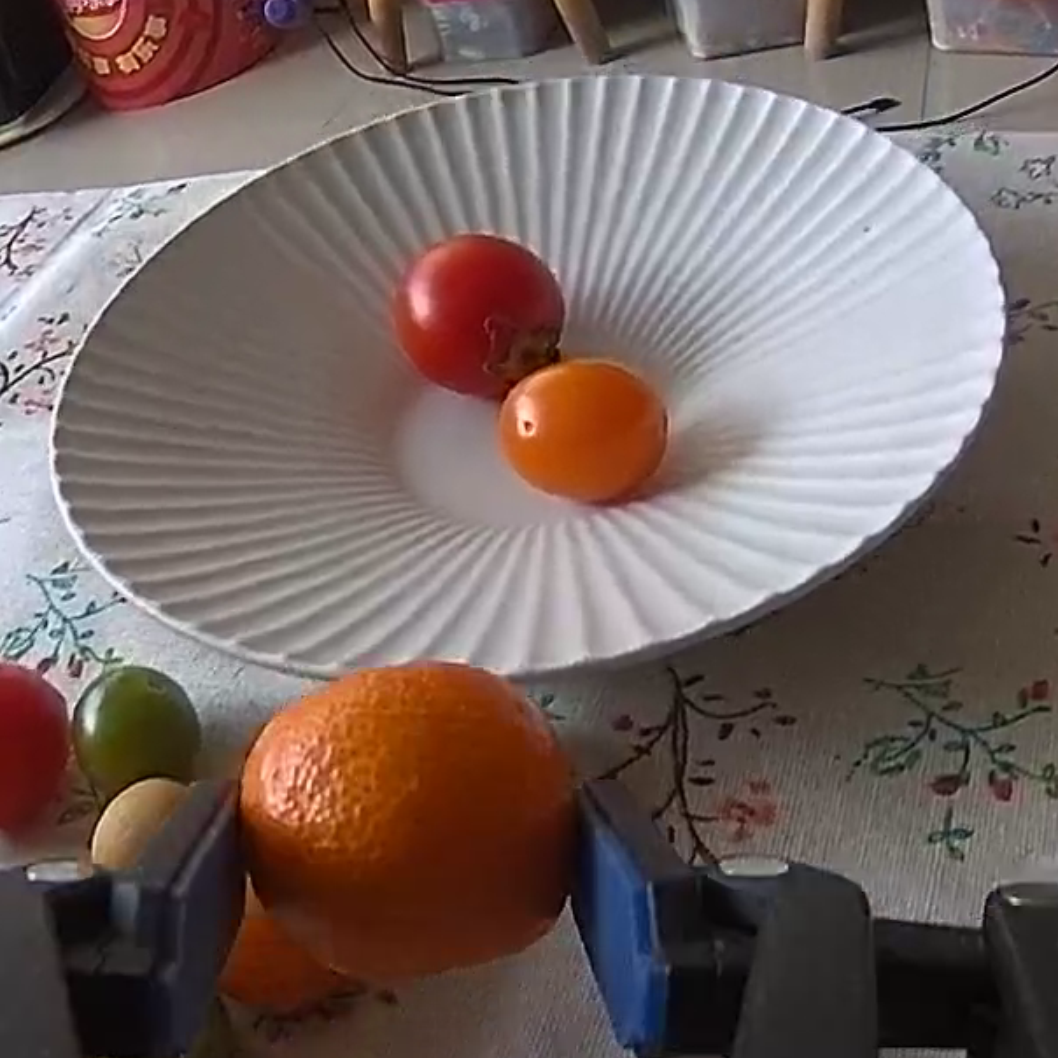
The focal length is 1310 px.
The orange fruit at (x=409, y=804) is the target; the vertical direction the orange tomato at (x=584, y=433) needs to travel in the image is down.
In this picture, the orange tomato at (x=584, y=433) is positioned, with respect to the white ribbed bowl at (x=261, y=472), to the right.
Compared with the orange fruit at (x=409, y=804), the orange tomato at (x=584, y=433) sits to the right in the photo.
